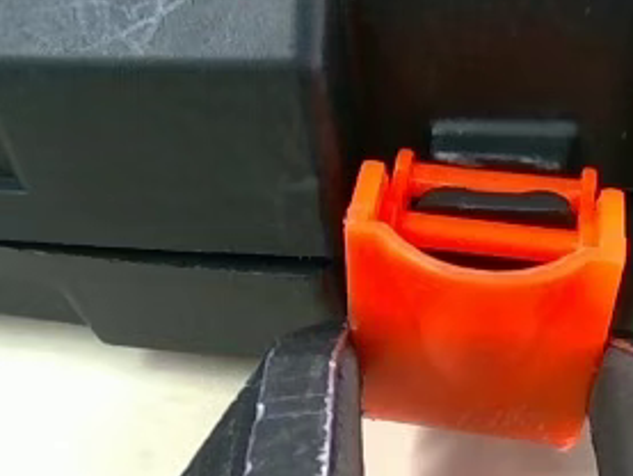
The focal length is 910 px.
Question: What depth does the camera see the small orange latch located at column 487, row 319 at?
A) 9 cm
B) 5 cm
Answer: A)

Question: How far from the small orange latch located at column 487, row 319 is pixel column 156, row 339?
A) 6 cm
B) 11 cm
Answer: A)

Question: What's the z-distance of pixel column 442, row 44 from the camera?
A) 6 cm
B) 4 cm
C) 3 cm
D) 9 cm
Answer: D)

